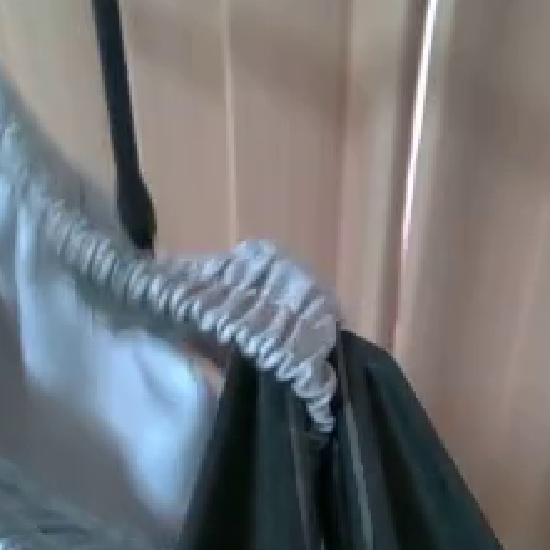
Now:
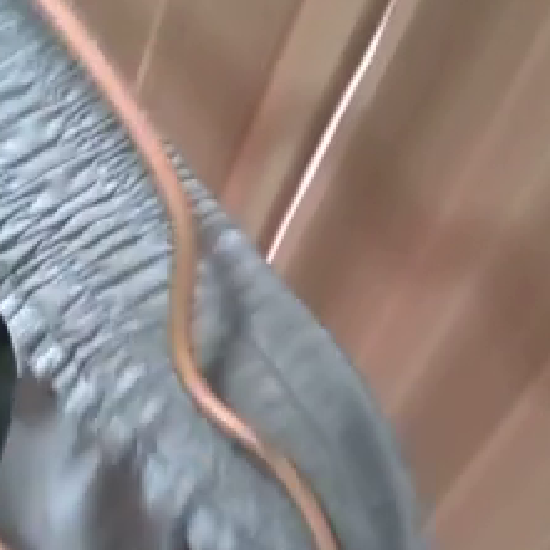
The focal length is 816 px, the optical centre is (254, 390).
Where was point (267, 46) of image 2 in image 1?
[336, 14]
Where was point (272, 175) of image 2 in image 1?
[382, 133]
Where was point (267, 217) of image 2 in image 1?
[391, 174]
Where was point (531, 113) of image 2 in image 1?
out of view
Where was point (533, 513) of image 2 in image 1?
out of view
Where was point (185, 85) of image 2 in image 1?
[274, 82]
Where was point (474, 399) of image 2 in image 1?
out of view
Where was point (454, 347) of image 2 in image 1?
out of view
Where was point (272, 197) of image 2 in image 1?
[389, 154]
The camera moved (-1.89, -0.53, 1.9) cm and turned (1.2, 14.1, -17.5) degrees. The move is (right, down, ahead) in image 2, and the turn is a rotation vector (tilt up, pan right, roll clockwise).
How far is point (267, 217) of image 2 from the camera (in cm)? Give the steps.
Same point in image 1: (391, 174)
Lens distortion: small
With the camera's turn undone = (391, 174) rotated by (-1.2, -14.1, 17.5) degrees = (246, 216)
Parallax in x = 246 − 267 = -21 px
Pixels from centre = 246 − 254 = -8 px
Depth = (focal length × move right − pixels from centre × move ahead) / parallax = (816 × (-1.89) − (-8) × 1.9) / (-21) = (-1542.24 − (-15.2)) / (-21) = -1527.04 / (-21) = 72.7 cm
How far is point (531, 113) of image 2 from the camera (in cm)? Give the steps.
Same point in image 1: out of view, so can't triangulate
Estimated depth ≈ 57.9 cm
